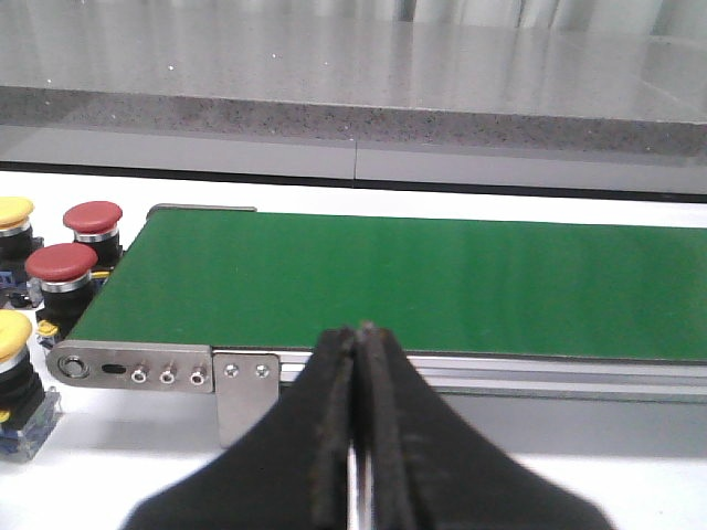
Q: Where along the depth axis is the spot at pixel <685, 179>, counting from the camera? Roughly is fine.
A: 62 centimeters, roughly.
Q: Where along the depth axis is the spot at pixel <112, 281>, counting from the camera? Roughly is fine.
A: 32 centimeters, roughly.
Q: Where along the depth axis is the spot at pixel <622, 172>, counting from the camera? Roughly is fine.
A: 61 centimeters, roughly.
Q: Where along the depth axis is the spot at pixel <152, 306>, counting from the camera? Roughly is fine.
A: 30 centimeters, roughly.
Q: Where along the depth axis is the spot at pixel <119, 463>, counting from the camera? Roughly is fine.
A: 30 centimeters, roughly.
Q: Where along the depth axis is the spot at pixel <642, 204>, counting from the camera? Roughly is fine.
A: 62 centimeters, roughly.
